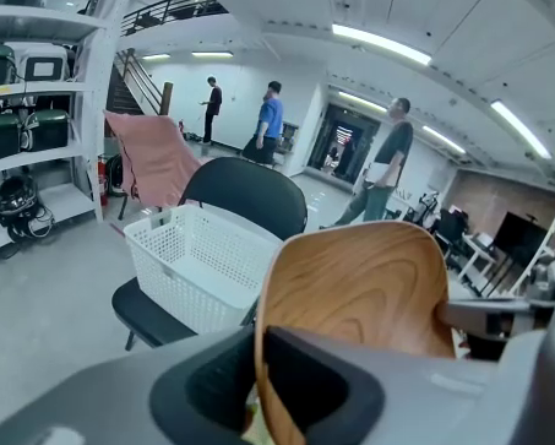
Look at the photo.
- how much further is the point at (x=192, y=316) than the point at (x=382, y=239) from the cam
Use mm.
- about 208 mm
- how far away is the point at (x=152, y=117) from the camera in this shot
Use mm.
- about 727 mm
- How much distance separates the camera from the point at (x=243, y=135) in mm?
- about 4230 mm
